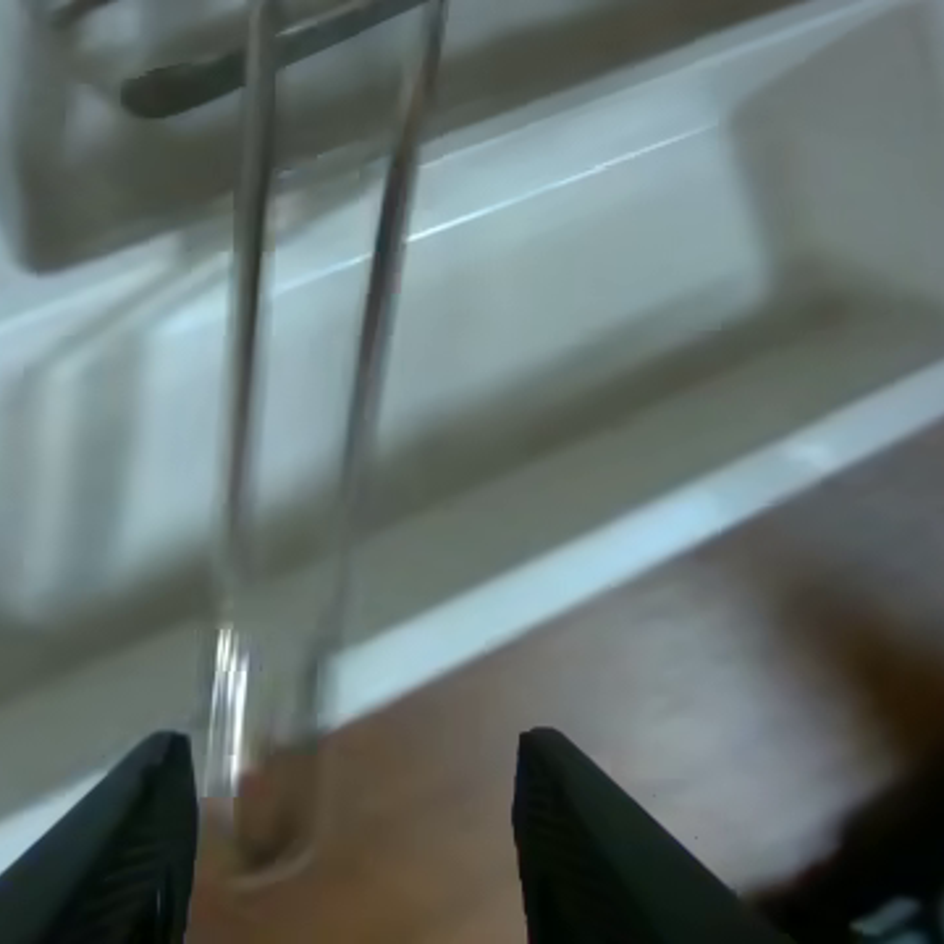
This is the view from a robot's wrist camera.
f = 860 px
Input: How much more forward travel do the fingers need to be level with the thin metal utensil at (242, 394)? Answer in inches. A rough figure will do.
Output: approx. 6in
